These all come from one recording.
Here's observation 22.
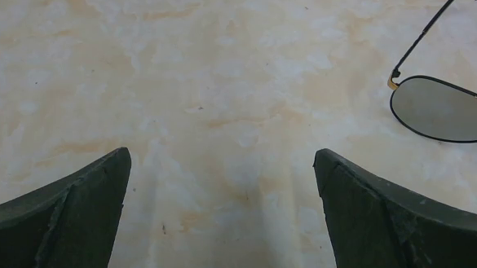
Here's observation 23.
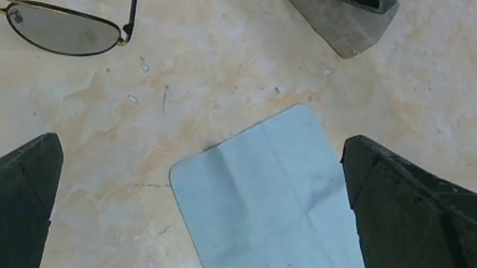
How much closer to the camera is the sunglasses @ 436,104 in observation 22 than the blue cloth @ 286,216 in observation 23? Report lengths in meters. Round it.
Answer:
0.13 metres
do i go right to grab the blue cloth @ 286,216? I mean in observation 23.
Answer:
Yes
